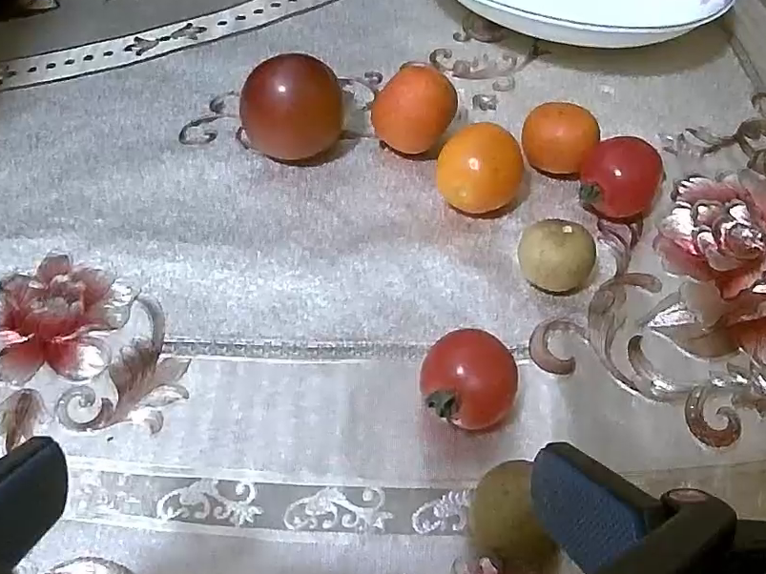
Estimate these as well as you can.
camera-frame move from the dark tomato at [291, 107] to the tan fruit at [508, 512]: 5.4 cm right, 12.1 cm down and 9.3 cm back
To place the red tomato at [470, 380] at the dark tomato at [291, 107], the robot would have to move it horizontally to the left in the image.
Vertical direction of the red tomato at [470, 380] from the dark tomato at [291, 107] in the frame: down
